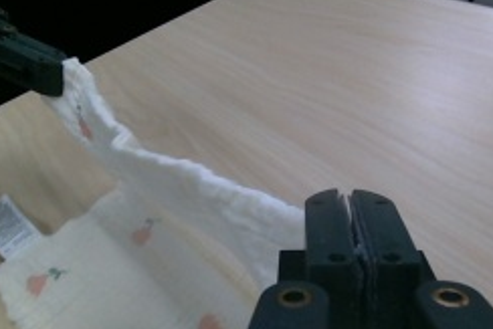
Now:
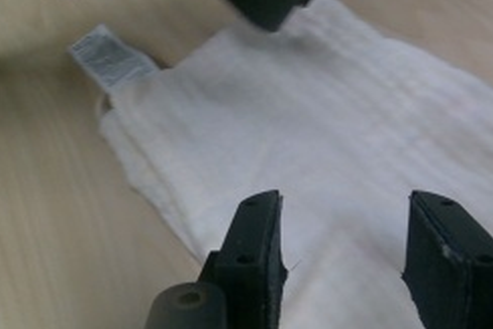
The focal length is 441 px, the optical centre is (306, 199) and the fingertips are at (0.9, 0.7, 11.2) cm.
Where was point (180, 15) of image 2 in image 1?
[62, 187]
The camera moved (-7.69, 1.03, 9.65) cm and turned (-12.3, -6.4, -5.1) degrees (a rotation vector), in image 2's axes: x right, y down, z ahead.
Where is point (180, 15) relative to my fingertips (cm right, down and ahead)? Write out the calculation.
Same point in image 1: (62, 187)
Lens distortion: small
With the camera's turn undone = (62, 187) rotated by (12.3, 6.4, 5.1) degrees = (122, 74)
Parallax in y = 74 − 15 = 59 px
Pixels from centre = 74 − 199 = -125 px
Depth = (focal length × move down − pixels from centre × move ahead) / parallax = (441 × 1.03 − (-125) × 9.65) / 59 = (454.23 − (-1206.25)) / 59 = 1660.48 / 59 = 28.1 cm
Right of the camera = (x − centre x) × depth / focal length = (180 − 306) × 28.1 / 441 = -8.0 cm
Down from the camera = (y − centre y) × depth / focal length = (15 − 199) × 28.1 / 441 = -11.7 cm
Offset = (right, down, depth) − fingertips = (-8.0, -11.7, 28.1) − (0.9, 0.7, 11.2) = (-8.9, -12.4, 16.9) cm
Between the fingers? no
